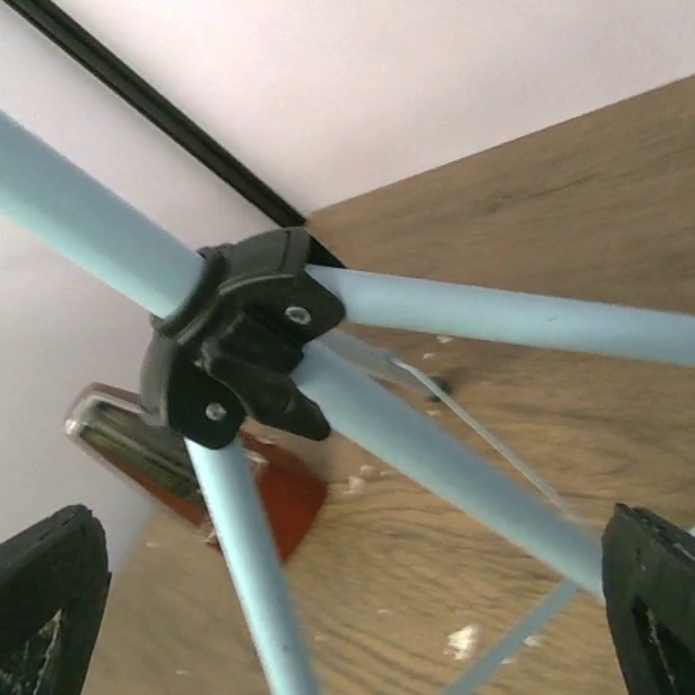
If you had to point to where the metronome located at (140, 441) is, would you point right or left of centre?
=> left
If someone blew on the metronome located at (140, 441) from the side facing the middle of the photo, which way would it drift in the image, left or right?
=> left
Switching sharp focus from the hub located at (242, 336) to the metronome located at (140, 441), should the focus distance move farther or nearer?
=> farther
